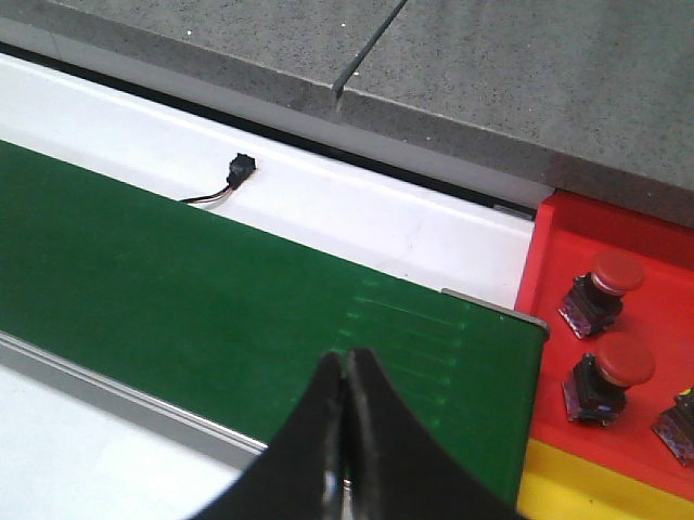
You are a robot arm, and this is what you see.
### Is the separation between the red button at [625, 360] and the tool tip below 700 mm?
yes

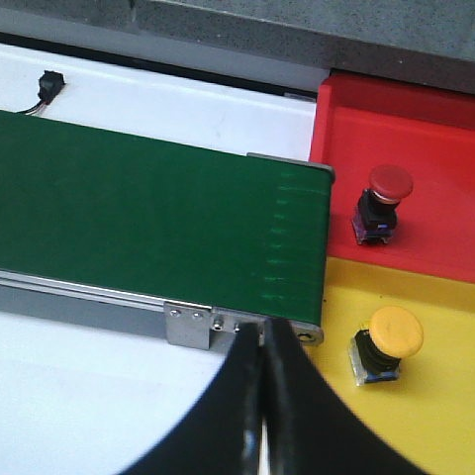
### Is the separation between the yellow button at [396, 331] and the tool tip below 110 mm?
no

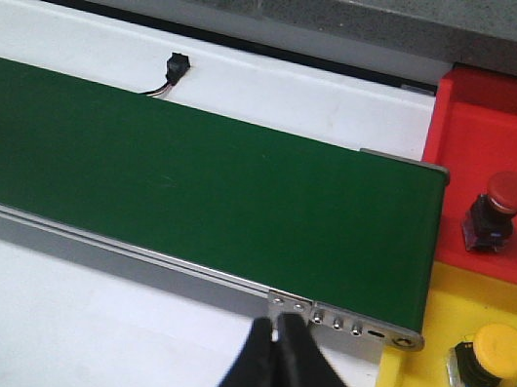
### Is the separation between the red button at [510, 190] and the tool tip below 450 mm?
yes

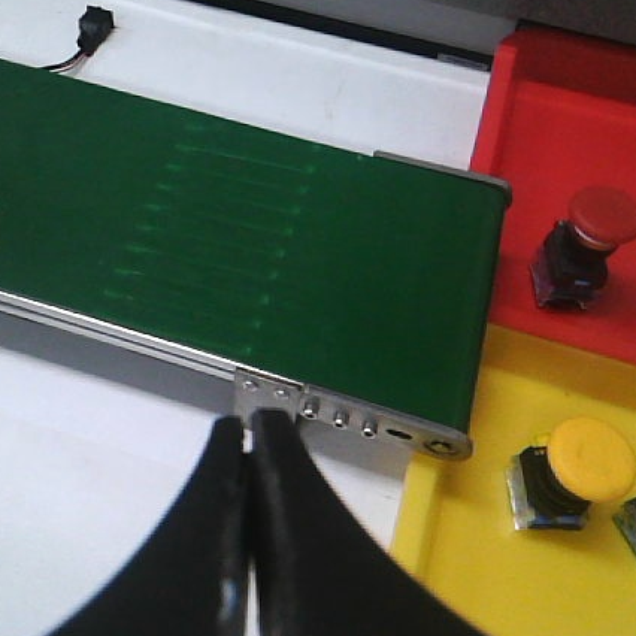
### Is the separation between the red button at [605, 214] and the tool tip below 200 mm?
no

